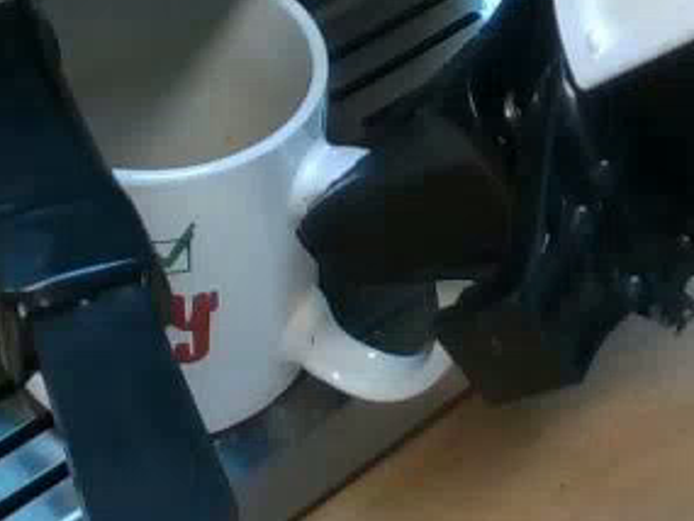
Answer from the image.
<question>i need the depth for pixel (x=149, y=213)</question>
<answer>32.1 cm or so.</answer>
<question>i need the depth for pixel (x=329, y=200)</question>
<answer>32.3 cm or so.</answer>
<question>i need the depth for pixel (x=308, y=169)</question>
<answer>33.3 cm or so.</answer>
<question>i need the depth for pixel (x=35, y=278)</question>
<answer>23.8 cm or so.</answer>
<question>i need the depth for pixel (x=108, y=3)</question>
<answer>36.9 cm or so.</answer>
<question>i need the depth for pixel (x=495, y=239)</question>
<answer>28.4 cm or so.</answer>
